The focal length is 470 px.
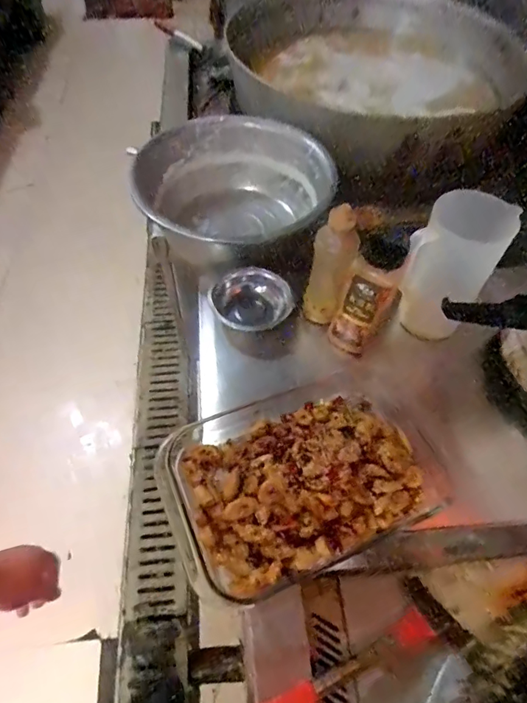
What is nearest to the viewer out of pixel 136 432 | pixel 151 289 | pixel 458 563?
pixel 458 563

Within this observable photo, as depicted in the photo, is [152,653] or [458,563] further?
[152,653]

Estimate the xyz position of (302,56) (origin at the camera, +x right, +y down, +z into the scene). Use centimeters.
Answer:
(9.0, -68.2, 107.9)

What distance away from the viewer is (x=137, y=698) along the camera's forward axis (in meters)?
1.12

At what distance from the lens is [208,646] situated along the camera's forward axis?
1183mm

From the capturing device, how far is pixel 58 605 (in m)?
1.19

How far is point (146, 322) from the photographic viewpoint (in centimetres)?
167.4

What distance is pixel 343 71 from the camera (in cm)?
111.0

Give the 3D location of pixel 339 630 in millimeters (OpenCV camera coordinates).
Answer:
(100, 365, 610)

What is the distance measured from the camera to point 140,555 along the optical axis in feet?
4.18

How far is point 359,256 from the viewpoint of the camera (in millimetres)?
719

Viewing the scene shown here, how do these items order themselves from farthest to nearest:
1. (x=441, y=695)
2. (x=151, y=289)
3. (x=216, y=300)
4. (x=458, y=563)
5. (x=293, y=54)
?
(x=151, y=289) → (x=293, y=54) → (x=216, y=300) → (x=458, y=563) → (x=441, y=695)

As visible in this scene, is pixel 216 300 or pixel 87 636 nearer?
pixel 216 300

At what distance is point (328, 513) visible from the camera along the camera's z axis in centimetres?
59.8

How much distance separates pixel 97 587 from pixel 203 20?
6.168 ft

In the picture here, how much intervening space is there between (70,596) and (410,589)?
0.94m

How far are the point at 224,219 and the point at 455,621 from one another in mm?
844

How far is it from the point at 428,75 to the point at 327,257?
733mm

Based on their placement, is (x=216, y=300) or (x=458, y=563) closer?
(x=458, y=563)

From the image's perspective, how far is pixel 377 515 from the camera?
62.4 centimetres

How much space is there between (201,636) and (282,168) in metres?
1.16

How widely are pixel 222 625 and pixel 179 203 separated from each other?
1.06m

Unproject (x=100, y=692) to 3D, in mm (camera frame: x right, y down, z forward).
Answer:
(-390, 816, 1114)
